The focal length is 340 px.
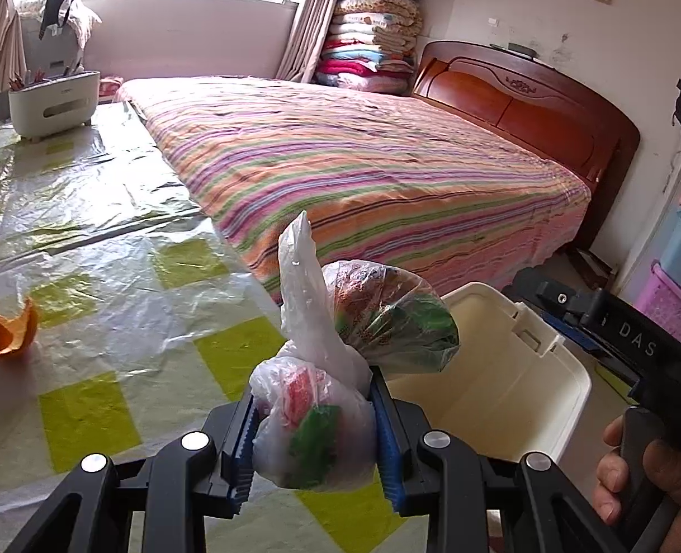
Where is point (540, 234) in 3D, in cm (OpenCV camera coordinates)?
(69.5, -14.9, 103.8)

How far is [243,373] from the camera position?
195mm

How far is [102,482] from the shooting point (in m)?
0.050

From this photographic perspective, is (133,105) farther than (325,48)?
No

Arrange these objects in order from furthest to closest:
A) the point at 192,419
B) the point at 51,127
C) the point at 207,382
1. the point at 51,127
2. the point at 207,382
3. the point at 192,419

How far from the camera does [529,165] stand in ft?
4.191

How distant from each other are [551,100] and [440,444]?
89.77 inches

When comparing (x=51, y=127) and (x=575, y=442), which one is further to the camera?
(x=575, y=442)

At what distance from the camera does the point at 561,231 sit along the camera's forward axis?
129.5 centimetres

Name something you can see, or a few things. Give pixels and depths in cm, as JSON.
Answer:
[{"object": "knotted plastic bag", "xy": [316, 412], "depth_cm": 7.9}]

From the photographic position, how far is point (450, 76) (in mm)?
2061

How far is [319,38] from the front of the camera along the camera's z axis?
7.534 feet

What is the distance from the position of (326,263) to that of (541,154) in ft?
6.308

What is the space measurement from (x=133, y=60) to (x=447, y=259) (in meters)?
2.548

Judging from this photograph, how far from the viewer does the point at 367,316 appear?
11.1 cm

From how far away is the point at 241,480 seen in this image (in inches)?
2.68

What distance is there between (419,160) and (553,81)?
1.731 meters

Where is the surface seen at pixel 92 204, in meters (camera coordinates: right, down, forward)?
(-0.274, -0.084, 0.304)
